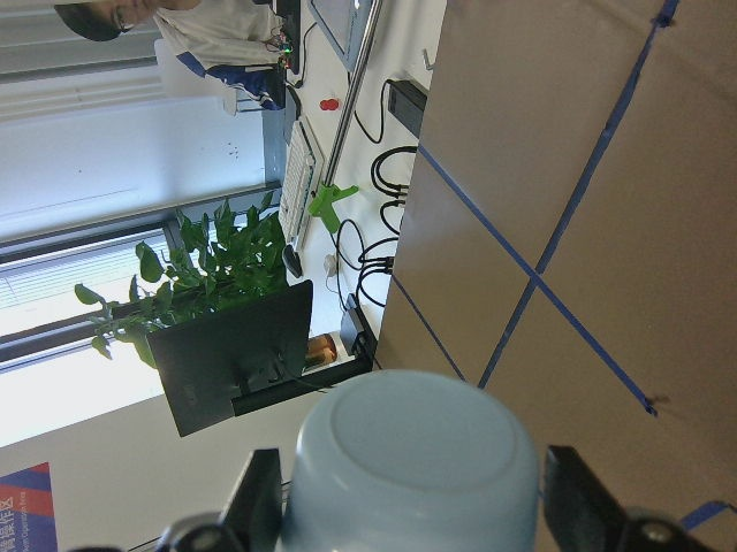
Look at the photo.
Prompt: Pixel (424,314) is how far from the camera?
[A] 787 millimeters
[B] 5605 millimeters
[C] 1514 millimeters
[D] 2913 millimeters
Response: [A]

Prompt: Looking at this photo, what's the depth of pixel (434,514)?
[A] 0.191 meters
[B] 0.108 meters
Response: [B]

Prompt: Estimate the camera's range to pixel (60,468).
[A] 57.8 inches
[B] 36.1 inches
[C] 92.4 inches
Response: [C]

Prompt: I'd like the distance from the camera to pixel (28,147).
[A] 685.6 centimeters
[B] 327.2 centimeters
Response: [B]

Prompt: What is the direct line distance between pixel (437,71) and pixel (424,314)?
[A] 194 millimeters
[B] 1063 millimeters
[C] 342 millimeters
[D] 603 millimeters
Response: [C]

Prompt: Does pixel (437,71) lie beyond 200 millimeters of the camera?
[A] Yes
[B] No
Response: [A]

